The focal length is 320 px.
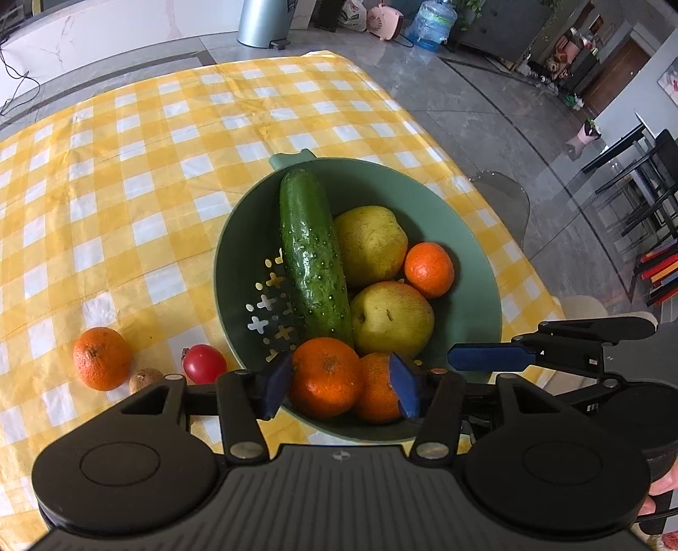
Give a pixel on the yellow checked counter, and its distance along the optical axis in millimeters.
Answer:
[126, 169], 253 millimeters

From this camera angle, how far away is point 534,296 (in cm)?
35.4

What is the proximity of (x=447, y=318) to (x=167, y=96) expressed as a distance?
0.42m

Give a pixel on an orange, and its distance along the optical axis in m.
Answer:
(325, 375), 0.160 m

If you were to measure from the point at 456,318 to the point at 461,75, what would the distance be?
2226 millimetres

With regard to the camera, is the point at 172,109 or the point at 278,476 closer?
the point at 278,476

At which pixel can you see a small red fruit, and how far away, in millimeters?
[204,363], 192 millimeters

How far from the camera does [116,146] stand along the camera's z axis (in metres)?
0.26

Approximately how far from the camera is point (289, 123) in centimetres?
34.5

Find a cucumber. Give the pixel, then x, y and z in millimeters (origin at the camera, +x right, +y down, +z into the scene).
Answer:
[313,254], at (-16, -18, 194)

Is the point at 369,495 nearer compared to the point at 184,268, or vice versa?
the point at 369,495

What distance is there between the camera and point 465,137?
128.5cm

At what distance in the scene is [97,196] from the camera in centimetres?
23.2

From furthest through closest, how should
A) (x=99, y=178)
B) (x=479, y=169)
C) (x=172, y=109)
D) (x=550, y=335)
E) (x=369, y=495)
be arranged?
1. (x=479, y=169)
2. (x=172, y=109)
3. (x=99, y=178)
4. (x=550, y=335)
5. (x=369, y=495)

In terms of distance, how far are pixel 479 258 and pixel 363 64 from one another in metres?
1.56

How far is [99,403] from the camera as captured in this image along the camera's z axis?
17.0cm

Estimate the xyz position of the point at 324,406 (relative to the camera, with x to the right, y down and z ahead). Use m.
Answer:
(-0.008, 0.065, 0.158)

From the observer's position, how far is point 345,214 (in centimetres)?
24.2

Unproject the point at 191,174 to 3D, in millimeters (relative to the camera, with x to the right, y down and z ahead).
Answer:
(-146, -107, 274)

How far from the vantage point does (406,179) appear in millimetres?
240

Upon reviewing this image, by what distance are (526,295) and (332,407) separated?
0.31 m

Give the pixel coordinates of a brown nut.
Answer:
[146,380]

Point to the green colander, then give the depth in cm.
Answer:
[475,271], 23.8 cm
